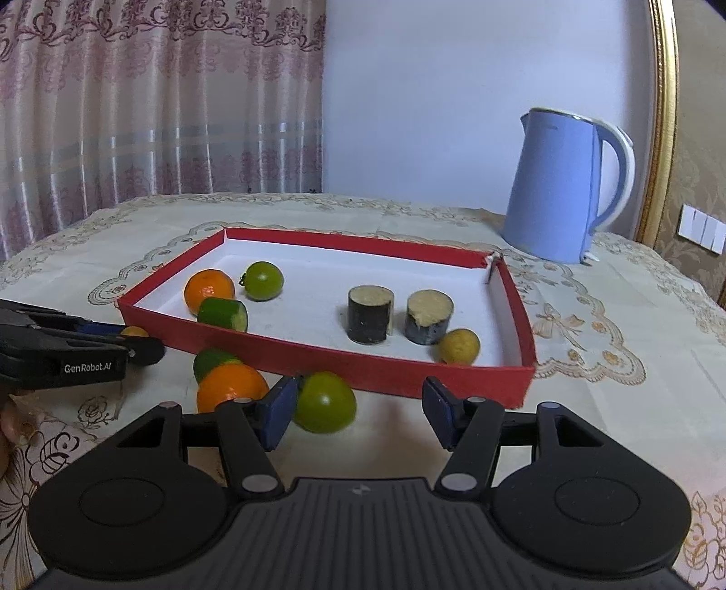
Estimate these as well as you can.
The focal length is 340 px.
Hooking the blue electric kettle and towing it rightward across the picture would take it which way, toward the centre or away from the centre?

away from the centre

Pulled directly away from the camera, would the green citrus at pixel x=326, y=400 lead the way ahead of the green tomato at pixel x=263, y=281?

no

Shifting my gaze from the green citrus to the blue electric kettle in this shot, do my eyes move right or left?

right

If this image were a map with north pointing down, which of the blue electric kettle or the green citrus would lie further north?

the green citrus

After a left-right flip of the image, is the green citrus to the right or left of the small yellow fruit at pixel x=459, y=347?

right

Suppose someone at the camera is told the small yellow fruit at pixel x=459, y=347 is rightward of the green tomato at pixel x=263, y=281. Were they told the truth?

yes

